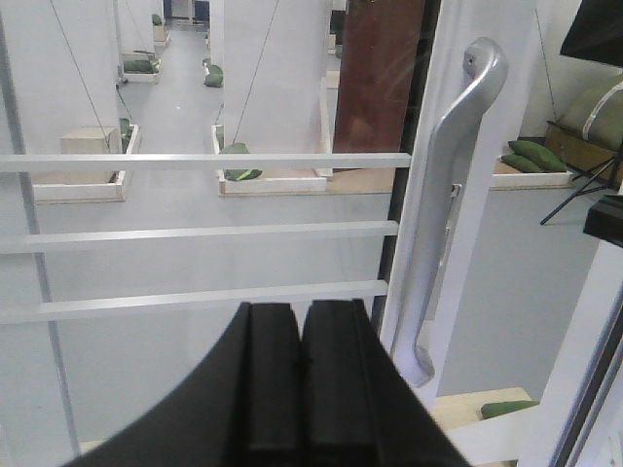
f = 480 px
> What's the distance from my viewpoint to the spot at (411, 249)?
45.4 centimetres.
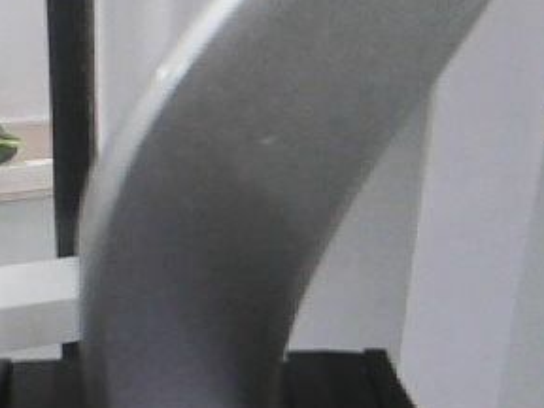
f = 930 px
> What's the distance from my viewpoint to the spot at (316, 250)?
9.3 centimetres.
